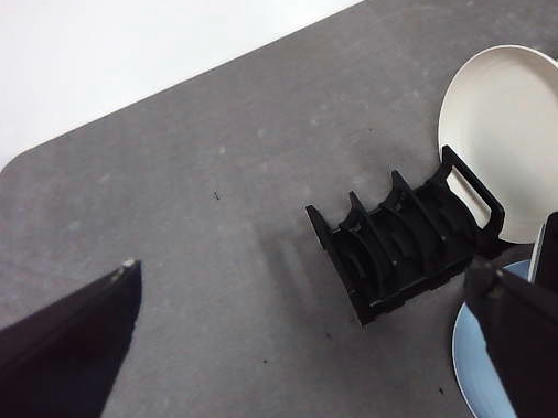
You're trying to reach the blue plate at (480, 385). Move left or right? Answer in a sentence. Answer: Relative to the end effector, the blue plate at (480, 385) falls on the right.
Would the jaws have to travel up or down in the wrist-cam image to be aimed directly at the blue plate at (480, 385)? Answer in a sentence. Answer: In the wrist camera image, pointing straight at the blue plate at (480, 385) requires the gripper to move down.
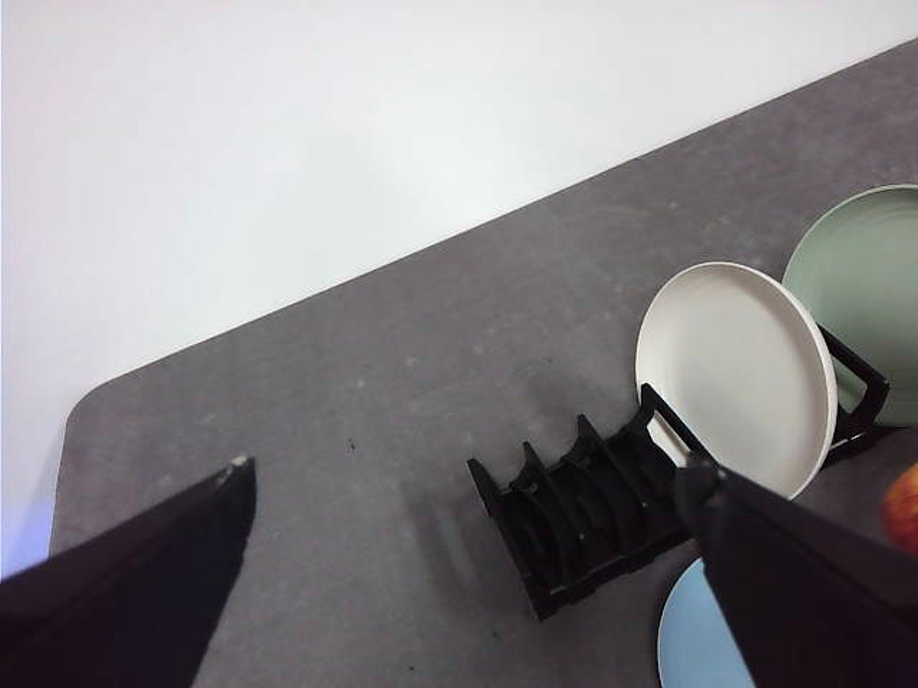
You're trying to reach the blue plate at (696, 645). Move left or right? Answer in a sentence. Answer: Relative to the end effector, the blue plate at (696, 645) falls on the right.
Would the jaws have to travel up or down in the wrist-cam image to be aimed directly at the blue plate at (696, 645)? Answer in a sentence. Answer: In the wrist camera image, pointing straight at the blue plate at (696, 645) requires the gripper to move down.
